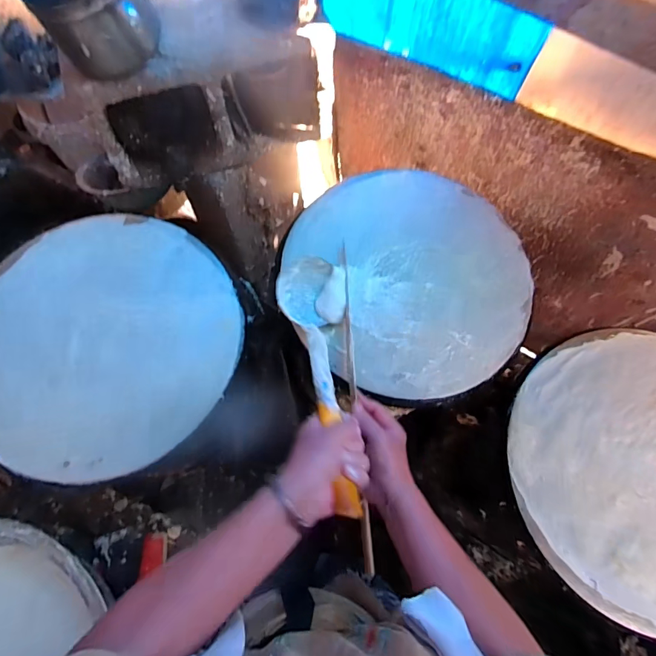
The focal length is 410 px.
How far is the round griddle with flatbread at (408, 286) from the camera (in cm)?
61.4
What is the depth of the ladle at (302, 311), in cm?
49.3
